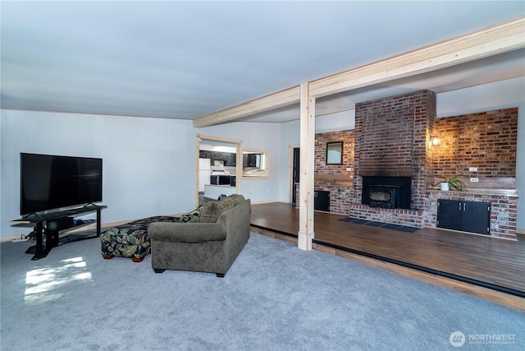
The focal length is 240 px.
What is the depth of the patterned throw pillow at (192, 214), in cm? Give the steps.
Endpoints: (179, 219), (202, 207)
True size ≈ 34.0 cm
Size in the image = √((202 − 179)² + (219 − 207)²) = 26 px
Distance from the camera = focal length × true size ÷ size in the image = 240 × 34.0 ÷ 26 = 313.8 cm
